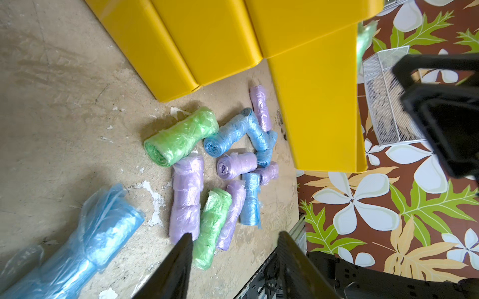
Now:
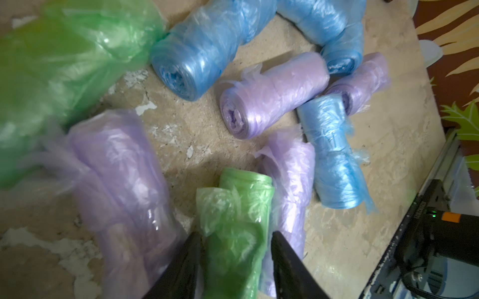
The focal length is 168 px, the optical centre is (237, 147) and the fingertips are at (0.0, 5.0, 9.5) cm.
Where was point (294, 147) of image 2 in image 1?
[240, 188]
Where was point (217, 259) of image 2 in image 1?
[207, 222]
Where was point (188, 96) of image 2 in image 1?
[213, 155]
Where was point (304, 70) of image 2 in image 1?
[250, 160]
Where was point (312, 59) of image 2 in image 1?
[253, 156]
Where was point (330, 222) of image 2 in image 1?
[241, 235]
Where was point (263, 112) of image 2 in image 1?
[235, 171]
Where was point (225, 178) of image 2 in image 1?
[216, 191]
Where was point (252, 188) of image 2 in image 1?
[226, 197]
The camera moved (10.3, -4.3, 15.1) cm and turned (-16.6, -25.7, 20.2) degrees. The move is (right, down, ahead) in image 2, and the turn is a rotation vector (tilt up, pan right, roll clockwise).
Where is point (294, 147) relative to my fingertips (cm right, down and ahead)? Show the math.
Same point in image 1: (240, 188)
Lens distortion: small, but non-square pixels can throw off triangulation
Depth ≈ 12.1 cm
Right of the camera = (x - centre x) · depth / focal length = (294 - 237) · 12.1 / 168 = 4.1 cm
Down from the camera = (y - centre y) · depth / focal length = (147 - 147) · 12.1 / 168 = 0.0 cm
From the fingertips = (right, down, depth) - fingertips = (4.1, 0.0, 12.1) - (0.0, 5.0, 9.5) = (4.1, -5.0, 2.6) cm
Between the fingers? no
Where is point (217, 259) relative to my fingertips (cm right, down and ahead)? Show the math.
Same point in image 1: (207, 222)
Lens distortion: small
Without the rotation = (207, 222) rotated by (16.6, 25.7, -20.2) degrees = (301, 164)
Parallax in y = 164 - 259 = -95 px
Pixels from centre = 164 - 147 = 17 px
Depth = (focal length · move down - pixels from centre · move ahead) / parallax = (168 · (-4.3) - 17 · 15.1) / (-95) = (-722.4 - 256.7) / (-95) = -979.1 / (-95) = 10.3 cm
Right of the camera ≈ -1.2 cm
Down from the camera ≈ 6.5 cm
From the fingertips = (right, down, depth) - fingertips = (-1.2, 6.5, 10.3) - (0.0, 5.0, 9.5) = (-1.2, 1.5, 0.8) cm
Between the fingers? maybe
